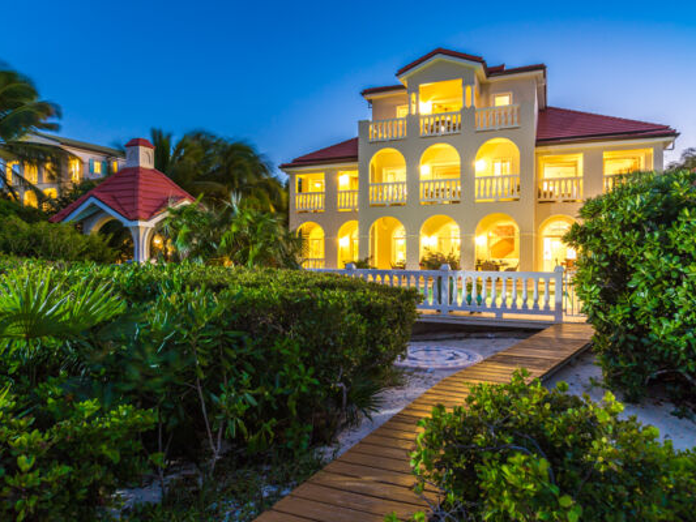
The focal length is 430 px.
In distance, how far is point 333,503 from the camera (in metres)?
2.58

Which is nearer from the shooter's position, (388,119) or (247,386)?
(247,386)

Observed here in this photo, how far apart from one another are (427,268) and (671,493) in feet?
51.9

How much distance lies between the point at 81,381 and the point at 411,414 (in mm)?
2726

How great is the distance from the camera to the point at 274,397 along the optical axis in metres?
3.51

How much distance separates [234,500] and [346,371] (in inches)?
54.7

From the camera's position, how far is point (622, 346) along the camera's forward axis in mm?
4674

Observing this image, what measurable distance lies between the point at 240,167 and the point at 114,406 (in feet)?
81.6

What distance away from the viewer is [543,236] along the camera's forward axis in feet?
63.4

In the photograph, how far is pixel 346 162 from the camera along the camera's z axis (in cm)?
2045

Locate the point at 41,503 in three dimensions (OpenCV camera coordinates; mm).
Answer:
(-1213, 957, 1708)

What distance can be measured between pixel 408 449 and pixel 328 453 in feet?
2.81

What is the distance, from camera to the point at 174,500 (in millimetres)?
2985

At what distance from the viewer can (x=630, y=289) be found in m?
4.74

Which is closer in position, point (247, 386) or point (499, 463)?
point (499, 463)

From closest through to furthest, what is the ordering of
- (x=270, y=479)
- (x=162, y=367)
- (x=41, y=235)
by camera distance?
(x=162, y=367)
(x=270, y=479)
(x=41, y=235)

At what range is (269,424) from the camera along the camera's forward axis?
3.18 metres

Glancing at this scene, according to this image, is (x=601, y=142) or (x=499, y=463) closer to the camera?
(x=499, y=463)

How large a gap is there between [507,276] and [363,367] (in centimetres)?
650

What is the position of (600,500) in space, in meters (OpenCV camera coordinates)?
(1.03, 0.98, 1.78)

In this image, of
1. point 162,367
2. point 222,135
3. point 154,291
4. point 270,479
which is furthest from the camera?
point 222,135

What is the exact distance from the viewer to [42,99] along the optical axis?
23981 millimetres

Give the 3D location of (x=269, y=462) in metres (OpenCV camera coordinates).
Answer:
(-0.66, 1.71, 3.67)
